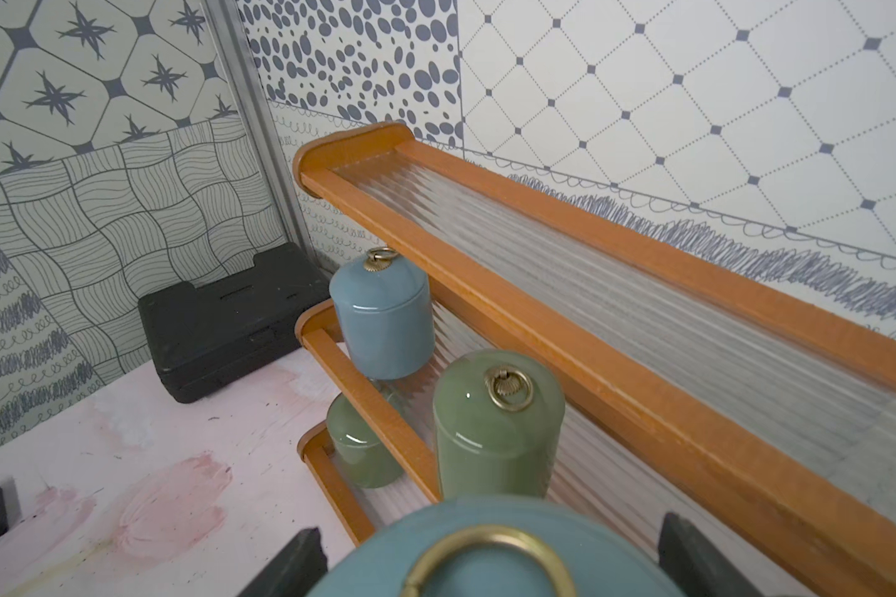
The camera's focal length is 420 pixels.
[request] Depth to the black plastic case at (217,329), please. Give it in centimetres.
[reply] 54.4 cm
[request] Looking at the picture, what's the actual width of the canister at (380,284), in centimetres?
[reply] 7.0 cm
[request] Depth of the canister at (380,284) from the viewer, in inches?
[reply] 12.2 in
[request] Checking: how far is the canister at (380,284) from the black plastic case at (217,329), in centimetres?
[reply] 36.0 cm
